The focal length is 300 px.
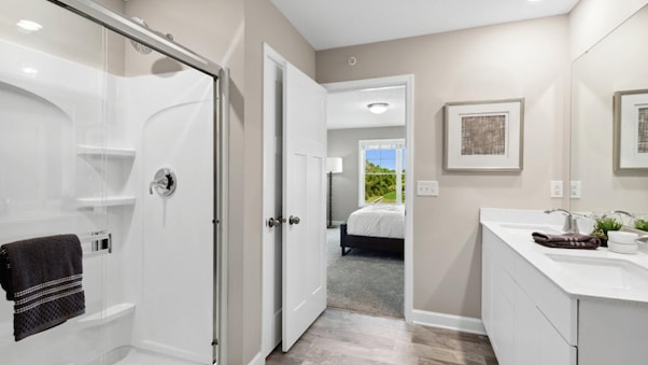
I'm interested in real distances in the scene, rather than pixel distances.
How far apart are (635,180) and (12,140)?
2856 mm

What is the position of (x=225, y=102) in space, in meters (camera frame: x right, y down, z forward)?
(-0.59, -0.48, 1.79)

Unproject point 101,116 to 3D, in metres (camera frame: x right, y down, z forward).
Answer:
(-1.24, -0.37, 1.69)

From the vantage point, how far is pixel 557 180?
2244 mm

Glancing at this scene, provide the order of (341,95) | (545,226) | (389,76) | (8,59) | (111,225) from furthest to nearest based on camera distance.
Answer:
(341,95) > (389,76) > (545,226) > (111,225) > (8,59)

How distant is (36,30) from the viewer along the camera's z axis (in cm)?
134

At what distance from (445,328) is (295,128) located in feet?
6.66

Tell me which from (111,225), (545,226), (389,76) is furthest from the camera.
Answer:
(389,76)

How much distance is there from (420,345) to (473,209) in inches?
44.3

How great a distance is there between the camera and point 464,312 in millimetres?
2470

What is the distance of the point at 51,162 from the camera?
1394 millimetres

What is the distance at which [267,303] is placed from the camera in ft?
6.83

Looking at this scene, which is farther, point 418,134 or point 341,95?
point 341,95

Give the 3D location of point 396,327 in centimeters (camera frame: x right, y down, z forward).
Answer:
(61, 120, 250)

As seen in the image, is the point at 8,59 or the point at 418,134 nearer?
the point at 8,59

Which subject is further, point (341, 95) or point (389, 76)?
point (341, 95)

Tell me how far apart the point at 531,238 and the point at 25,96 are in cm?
270

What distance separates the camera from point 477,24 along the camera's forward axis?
2.32 m

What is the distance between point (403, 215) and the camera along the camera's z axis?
4.63 meters

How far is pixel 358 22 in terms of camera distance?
2.31 metres

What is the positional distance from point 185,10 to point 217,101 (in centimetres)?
65

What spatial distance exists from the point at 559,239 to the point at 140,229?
2.44 metres

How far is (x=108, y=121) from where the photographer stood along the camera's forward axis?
1781mm
